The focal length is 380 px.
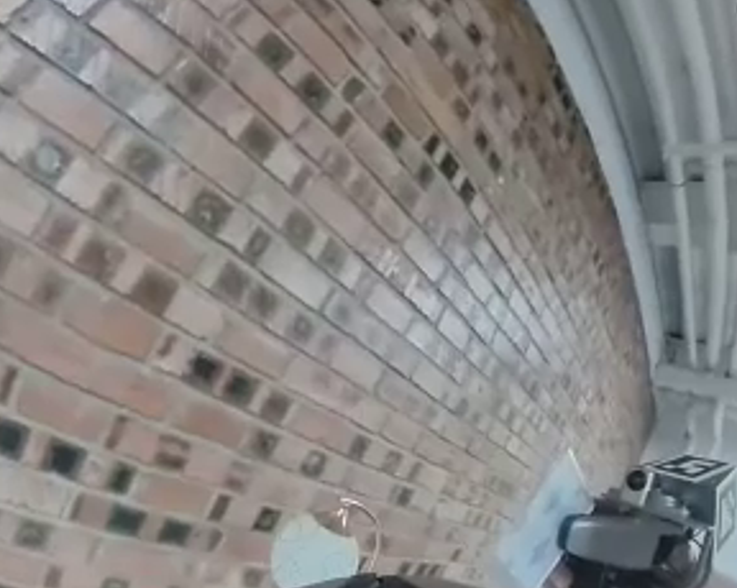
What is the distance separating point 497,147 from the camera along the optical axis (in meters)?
0.865

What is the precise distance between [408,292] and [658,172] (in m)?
1.927

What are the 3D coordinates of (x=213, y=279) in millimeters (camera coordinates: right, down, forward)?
(-206, -23, 504)

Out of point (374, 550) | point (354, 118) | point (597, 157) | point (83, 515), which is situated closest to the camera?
point (83, 515)

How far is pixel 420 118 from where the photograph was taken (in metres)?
0.710

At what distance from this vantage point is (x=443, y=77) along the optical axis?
74.0 cm

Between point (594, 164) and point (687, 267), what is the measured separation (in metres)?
0.832

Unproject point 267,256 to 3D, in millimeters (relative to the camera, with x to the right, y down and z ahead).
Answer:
(-143, -55, 550)

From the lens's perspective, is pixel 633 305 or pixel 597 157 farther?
pixel 633 305

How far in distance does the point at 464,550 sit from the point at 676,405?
8.234 ft

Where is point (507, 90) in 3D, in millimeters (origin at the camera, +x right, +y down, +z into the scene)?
(325, -496, 875)

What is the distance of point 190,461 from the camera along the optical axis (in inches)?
19.28

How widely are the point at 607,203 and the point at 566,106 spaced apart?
0.453 metres

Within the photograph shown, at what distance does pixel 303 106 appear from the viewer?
1.854 ft

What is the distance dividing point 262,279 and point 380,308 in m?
0.224

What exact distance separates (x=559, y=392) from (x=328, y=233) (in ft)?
3.402

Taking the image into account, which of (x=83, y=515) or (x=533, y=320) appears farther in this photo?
(x=533, y=320)

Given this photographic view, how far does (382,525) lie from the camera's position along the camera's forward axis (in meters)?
0.743

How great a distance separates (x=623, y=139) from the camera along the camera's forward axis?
1744mm

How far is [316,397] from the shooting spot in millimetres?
616

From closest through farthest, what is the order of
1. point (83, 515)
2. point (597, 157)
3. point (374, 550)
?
point (83, 515) → point (374, 550) → point (597, 157)

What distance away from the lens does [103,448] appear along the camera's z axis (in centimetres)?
41.6
